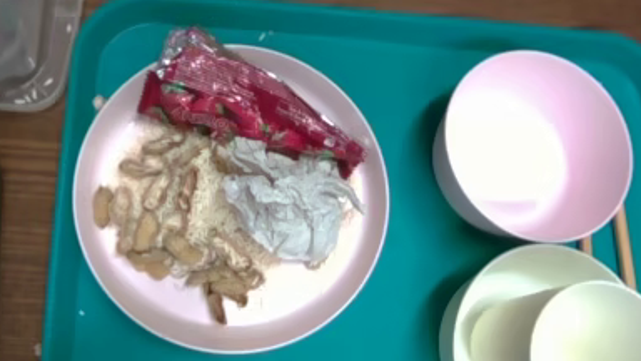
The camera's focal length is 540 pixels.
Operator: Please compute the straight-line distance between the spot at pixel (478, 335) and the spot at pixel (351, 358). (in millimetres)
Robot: 75
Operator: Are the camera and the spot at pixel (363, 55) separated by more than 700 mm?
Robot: No.
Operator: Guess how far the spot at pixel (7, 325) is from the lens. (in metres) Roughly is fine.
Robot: 0.29
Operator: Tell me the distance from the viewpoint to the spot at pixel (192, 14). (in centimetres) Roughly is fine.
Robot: 36
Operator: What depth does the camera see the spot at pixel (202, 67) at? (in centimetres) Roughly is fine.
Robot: 31
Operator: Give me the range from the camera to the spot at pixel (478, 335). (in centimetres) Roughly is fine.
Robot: 32
